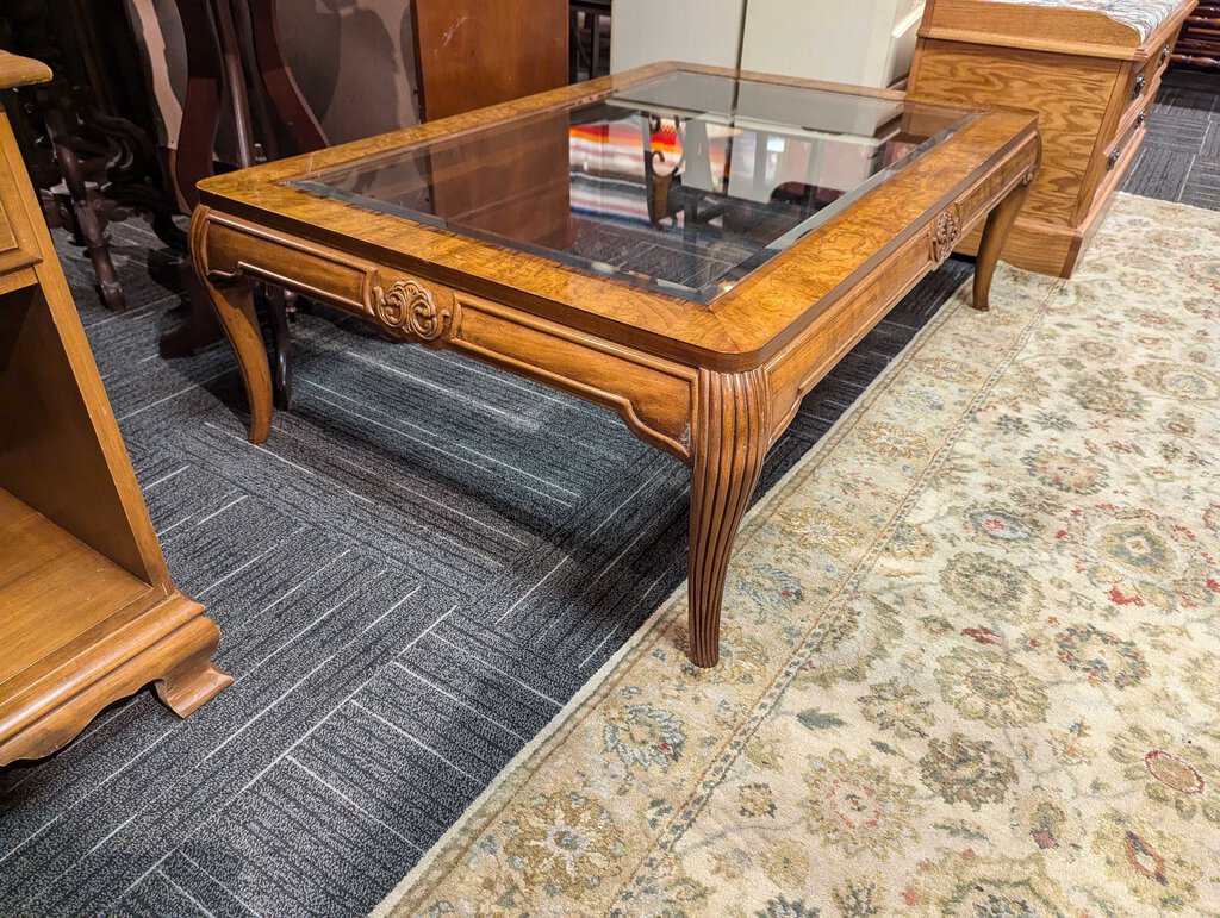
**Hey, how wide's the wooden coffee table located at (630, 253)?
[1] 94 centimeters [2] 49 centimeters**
[1]

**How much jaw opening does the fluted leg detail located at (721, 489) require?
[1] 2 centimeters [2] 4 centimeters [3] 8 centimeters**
[3]

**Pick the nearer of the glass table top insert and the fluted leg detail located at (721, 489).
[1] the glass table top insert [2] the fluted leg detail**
[2]

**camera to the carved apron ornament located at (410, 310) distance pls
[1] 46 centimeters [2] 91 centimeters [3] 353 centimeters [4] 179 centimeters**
[4]

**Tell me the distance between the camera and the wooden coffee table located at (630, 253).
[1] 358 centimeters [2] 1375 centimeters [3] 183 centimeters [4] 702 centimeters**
[3]

